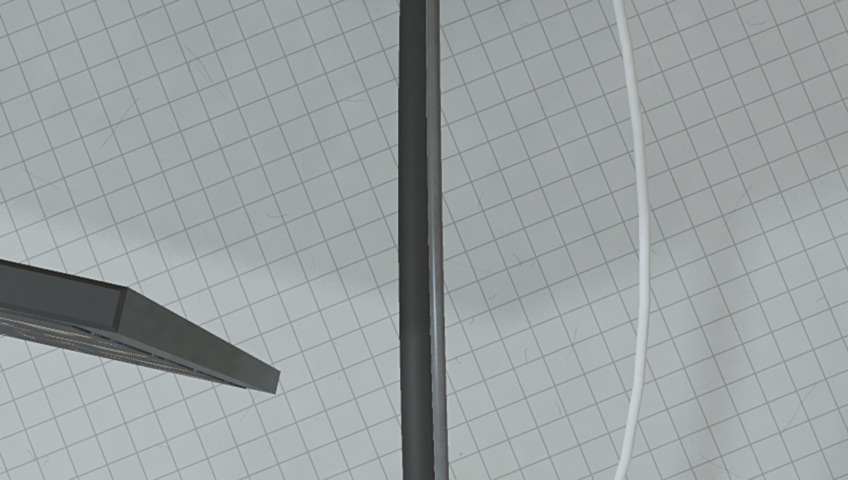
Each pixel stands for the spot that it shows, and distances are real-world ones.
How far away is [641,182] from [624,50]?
0.126 feet

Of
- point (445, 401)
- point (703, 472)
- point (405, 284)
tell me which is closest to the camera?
point (445, 401)

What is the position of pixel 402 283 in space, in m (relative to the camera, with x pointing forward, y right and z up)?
(0.675, -0.007, -0.014)

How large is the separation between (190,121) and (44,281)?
509 mm

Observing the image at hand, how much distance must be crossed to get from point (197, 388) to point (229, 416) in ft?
0.056

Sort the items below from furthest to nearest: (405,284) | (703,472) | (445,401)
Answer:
(703,472), (405,284), (445,401)

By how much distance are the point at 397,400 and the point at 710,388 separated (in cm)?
12.4

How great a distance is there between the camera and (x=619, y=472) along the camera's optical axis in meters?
0.656

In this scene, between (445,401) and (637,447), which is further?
(637,447)

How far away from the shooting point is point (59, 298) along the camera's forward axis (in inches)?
14.12

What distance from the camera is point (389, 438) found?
851 millimetres

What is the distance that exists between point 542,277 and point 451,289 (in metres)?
0.037

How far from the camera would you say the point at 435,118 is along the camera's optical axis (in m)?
0.596

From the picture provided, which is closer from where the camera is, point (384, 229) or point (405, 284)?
point (405, 284)

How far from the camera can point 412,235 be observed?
0.674m

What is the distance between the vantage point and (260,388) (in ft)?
2.149

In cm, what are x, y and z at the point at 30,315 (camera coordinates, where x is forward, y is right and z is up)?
(36.7, -6.7, -1.3)

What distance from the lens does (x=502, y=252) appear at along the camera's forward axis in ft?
2.817

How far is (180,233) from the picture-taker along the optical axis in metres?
0.860

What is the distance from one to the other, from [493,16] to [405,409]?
24.4 cm

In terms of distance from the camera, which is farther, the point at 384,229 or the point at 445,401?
the point at 384,229

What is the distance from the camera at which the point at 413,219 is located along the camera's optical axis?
26.55 inches

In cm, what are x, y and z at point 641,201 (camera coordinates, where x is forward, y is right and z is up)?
(62.3, 6.3, 1.1)
